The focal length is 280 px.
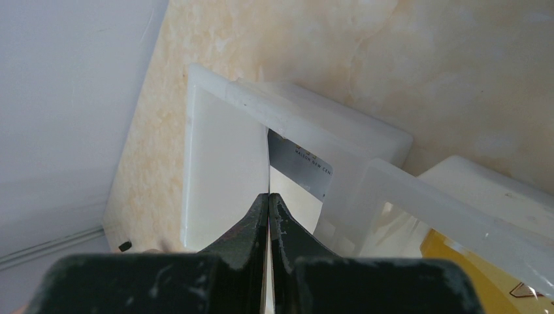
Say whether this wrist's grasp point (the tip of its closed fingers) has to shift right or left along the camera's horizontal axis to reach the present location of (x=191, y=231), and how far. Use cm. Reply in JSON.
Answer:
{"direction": "left", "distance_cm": 6.2}

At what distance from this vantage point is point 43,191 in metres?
0.591

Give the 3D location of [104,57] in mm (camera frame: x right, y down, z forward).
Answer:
(-221, -130, 358)

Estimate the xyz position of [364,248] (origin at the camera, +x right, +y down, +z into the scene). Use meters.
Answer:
(0.032, 0.033, 0.104)

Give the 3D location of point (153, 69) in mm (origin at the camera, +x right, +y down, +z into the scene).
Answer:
(-169, -123, 385)

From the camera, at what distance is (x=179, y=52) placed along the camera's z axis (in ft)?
1.074

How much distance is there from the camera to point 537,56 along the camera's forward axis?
11.5 centimetres

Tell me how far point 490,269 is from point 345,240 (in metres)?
0.073

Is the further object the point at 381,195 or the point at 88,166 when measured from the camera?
the point at 88,166

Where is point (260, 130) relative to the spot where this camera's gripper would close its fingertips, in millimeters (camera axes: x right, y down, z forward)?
(-8, -42, 63)

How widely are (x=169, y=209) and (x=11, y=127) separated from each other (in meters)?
0.243

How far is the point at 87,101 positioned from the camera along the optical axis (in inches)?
16.29

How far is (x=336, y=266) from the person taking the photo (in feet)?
0.107

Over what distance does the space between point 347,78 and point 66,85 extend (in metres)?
0.378

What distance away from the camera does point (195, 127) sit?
175mm

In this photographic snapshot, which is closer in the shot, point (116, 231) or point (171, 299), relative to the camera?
point (171, 299)

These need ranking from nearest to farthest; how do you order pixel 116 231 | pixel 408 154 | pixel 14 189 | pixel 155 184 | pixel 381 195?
pixel 381 195 → pixel 408 154 → pixel 155 184 → pixel 14 189 → pixel 116 231

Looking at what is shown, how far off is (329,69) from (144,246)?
0.584 metres

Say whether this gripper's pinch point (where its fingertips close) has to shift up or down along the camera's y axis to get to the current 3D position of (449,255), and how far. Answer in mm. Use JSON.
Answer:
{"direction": "down", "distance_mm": 26}

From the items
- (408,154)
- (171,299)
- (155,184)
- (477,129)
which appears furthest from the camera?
(155,184)

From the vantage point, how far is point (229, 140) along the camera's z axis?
196mm

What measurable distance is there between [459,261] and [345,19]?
0.480 ft

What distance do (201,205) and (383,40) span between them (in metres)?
0.162

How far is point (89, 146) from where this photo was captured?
52.1cm

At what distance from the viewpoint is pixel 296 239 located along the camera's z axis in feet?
0.281

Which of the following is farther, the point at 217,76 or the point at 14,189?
the point at 14,189

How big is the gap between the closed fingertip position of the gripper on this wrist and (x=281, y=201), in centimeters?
2.4
